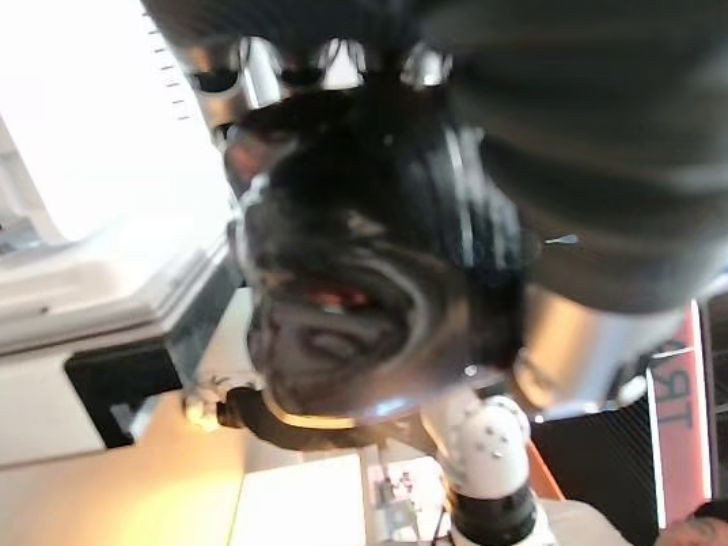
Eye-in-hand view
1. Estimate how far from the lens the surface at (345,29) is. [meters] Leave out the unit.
0.069
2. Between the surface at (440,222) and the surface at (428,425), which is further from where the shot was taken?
surface at (428,425)
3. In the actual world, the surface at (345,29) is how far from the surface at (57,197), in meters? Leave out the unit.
0.250
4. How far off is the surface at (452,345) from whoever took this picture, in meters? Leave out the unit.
0.092
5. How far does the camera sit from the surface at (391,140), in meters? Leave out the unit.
0.097
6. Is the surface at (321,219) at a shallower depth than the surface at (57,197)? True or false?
True
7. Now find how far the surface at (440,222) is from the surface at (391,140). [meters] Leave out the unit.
0.023
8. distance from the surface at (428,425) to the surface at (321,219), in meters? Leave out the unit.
0.219
